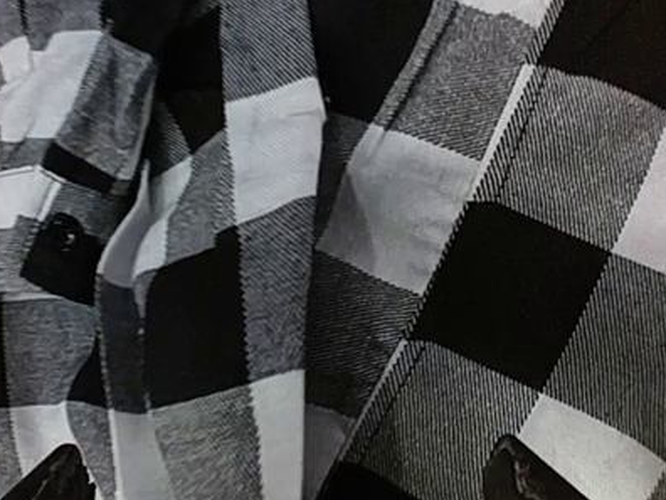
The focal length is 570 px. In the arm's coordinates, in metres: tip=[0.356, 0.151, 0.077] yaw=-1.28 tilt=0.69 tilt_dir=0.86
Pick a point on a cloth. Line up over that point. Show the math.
Cloth: pixel (278, 145)
Going straight down, the gripper lands at: (372, 397)
Error right in the picture ≈ -0.017 m
Error up in the picture ≈ 0.068 m
Picture right, in the arm's axes = (cos(yaw), sin(yaw)) = (cos(-1.28), sin(-1.28)) = (0.287, -0.958)
Picture up, in the arm's axes = (-sin(yaw), cos(yaw)) = (0.958, 0.287)
Move = error right × picture right + error up × picture up = -0.017 × (0.287, -0.958) + 0.068 × (0.958, 0.287) = (0.060, 0.036) m
Goal = tip + move = (0.356, 0.151) + (0.060, 0.036) = (0.416, 0.187) m
Length of the move = √(0.060² + 0.036²) = 0.070 m
Lined up already (within 0.02 m)? 0.070 ≥ 0.02, so no
